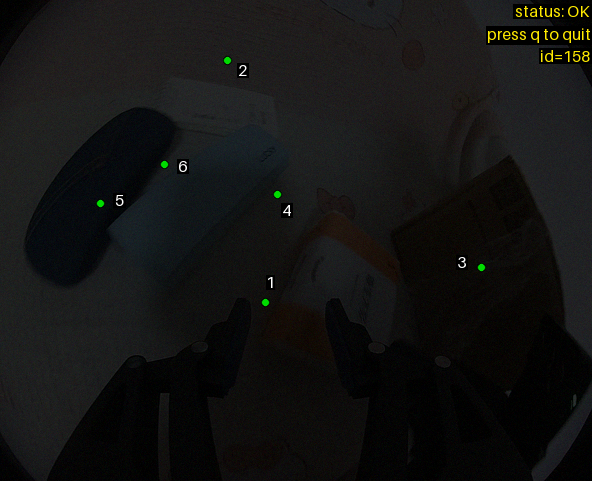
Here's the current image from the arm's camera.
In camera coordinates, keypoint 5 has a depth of eleven centimetres.
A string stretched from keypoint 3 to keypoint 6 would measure thirty-two centimetres.
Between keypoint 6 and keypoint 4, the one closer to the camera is keypoint 6.
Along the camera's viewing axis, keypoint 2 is nineteen centimetres out.
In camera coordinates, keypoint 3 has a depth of eighteen centimetres.
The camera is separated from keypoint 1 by eighteen centimetres.
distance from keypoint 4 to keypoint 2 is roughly eighteen centimetres
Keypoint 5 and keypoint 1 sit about fifteen centimetres from each other.
